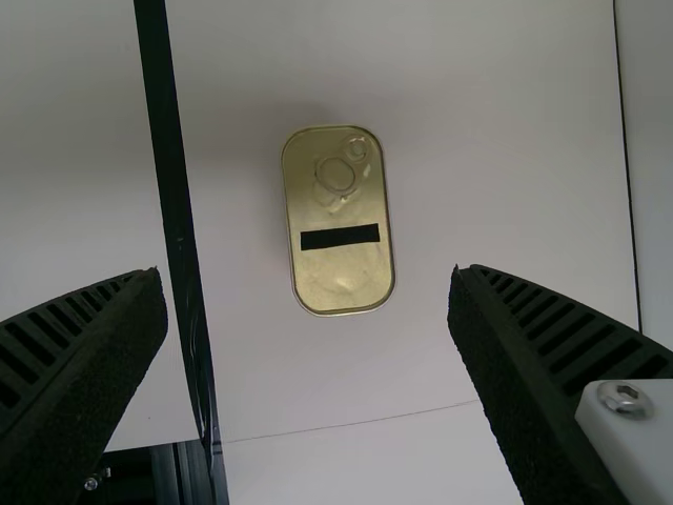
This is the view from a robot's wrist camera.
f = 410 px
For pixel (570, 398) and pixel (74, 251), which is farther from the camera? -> pixel (74, 251)
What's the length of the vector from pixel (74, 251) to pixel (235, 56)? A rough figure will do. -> 16 cm
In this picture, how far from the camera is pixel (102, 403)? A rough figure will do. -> 8 cm
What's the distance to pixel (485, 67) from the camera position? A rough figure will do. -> 28 cm
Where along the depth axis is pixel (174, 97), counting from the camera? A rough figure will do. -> 25 cm
